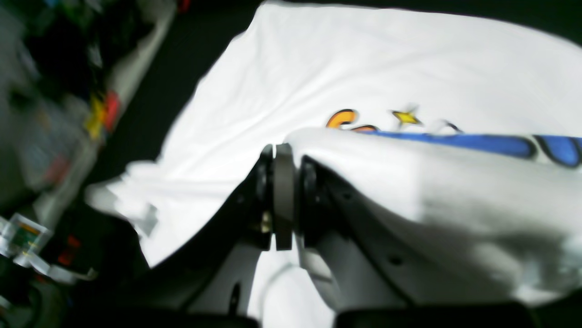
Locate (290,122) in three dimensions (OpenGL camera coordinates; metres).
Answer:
(-0.001, 0.046, -0.277)

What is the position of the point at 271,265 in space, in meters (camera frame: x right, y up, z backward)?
(-0.019, -0.094, -0.232)

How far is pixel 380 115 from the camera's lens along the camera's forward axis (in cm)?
23.5

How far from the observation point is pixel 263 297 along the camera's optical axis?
225 millimetres

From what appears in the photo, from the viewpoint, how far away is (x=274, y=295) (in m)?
0.22

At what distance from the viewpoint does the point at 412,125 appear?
22.0 cm

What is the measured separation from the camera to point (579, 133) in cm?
16.6

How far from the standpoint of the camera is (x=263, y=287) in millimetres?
228

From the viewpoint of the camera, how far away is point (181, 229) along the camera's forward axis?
11.44 inches

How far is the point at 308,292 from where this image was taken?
210mm

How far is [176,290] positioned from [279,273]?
0.627 ft

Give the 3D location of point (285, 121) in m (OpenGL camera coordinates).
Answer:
(-0.006, 0.047, -0.280)

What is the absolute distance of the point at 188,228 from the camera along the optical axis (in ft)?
0.94
